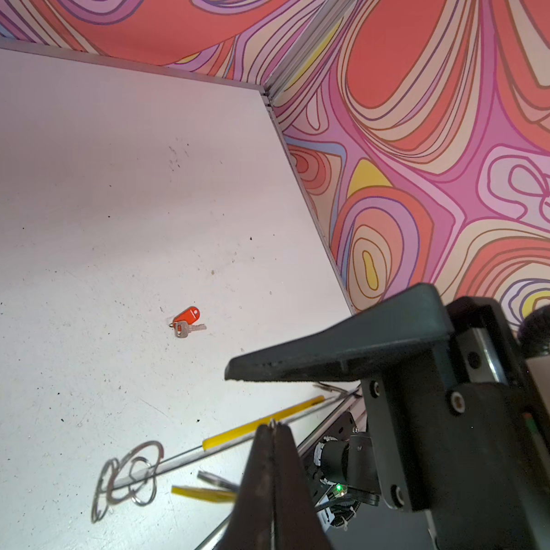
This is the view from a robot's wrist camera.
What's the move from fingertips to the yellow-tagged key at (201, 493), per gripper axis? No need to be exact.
Left 9 cm / down 36 cm / forward 19 cm

